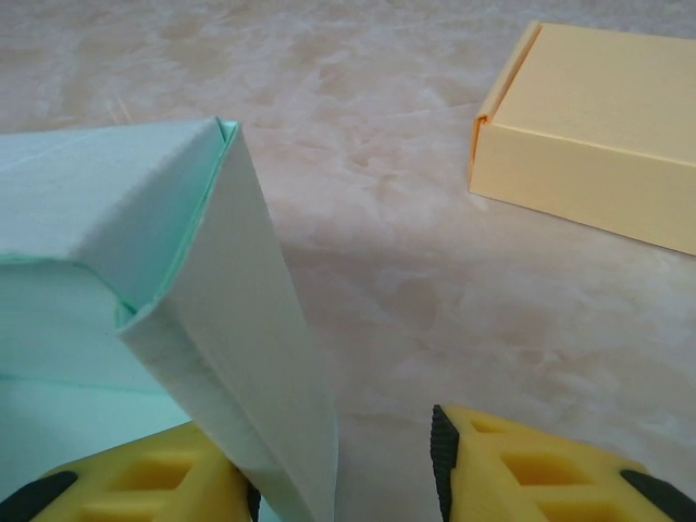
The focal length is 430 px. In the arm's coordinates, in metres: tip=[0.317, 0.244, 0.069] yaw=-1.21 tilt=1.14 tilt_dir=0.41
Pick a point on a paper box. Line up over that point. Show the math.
Paper box: pixel (583, 138)
Going straight down, the gripper lands at: (370, 488)
Error right in the image ≈ 0.094 m
Error up in the image ≈ 0.117 m
Image right, in the arm's axes = (cos(yaw), sin(yaw)) = (cos(-1.21), sin(-1.21)) = (0.353, -0.936)
Image up, in the arm's axes = (-sin(yaw), cos(yaw)) = (0.936, 0.353)
Move = error right · image right + error up · image up = 0.094 · (0.353, -0.936) + 0.117 · (0.936, 0.353) = (0.143, -0.047) m
Target = tip + move = (0.317, 0.244) + (0.143, -0.047) = (0.460, 0.197) m
Length of the move = √(0.143² + (-0.047)²) = 0.151 m
Lined up before moving (within 0.02 m)? 0.151 ≥ 0.02, so no
